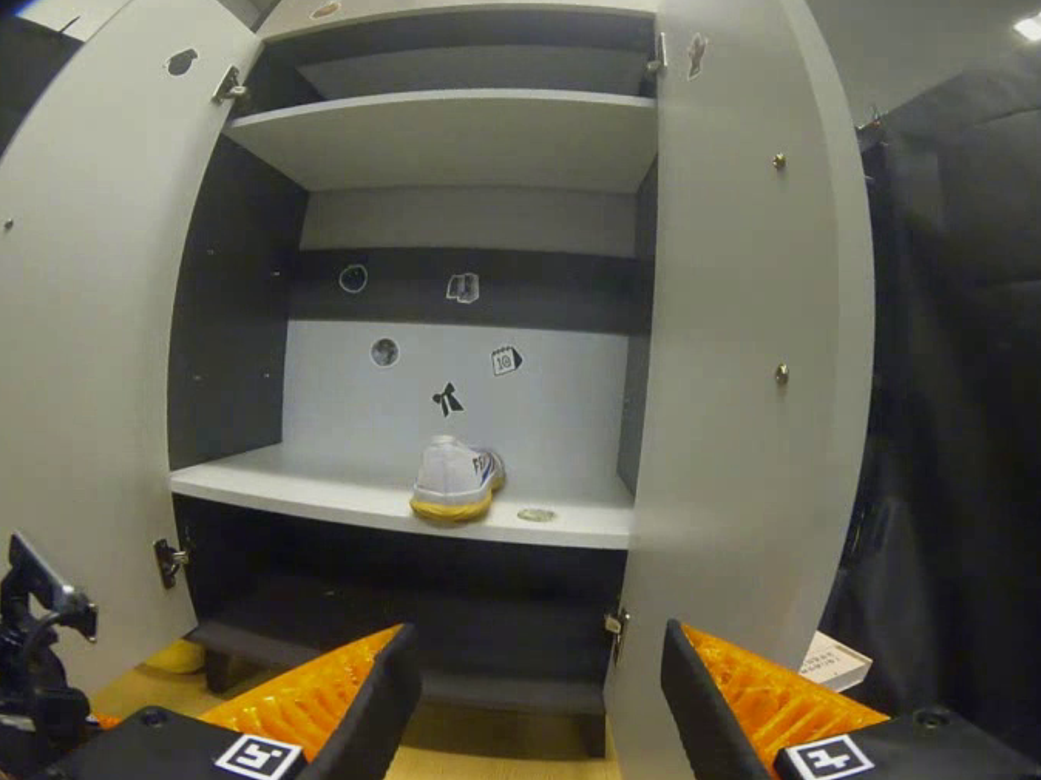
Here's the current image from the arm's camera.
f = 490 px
How wide does the hand have to open to take the shoe at pixel [462, 474]? [centimetres]
=> roughly 6.5 centimetres
how far away is the shoe at pixel [462, 474] from the camera in this shot
[centimetres]
=> roughly 38.4 centimetres
